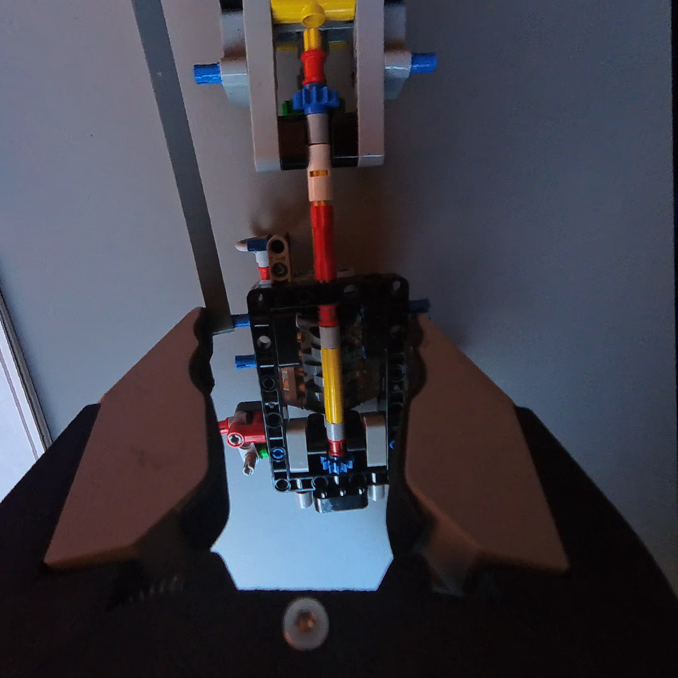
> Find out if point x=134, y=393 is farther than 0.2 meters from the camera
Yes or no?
No
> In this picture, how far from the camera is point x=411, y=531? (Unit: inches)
Roughly 2.8 inches
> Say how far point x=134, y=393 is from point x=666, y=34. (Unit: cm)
Roughly 22.7 centimeters
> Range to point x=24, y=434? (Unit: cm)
Roughly 19.5 centimeters
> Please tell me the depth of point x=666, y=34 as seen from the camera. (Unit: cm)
Roughly 16.2 centimeters
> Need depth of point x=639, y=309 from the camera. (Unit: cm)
Roughly 18.8 centimeters
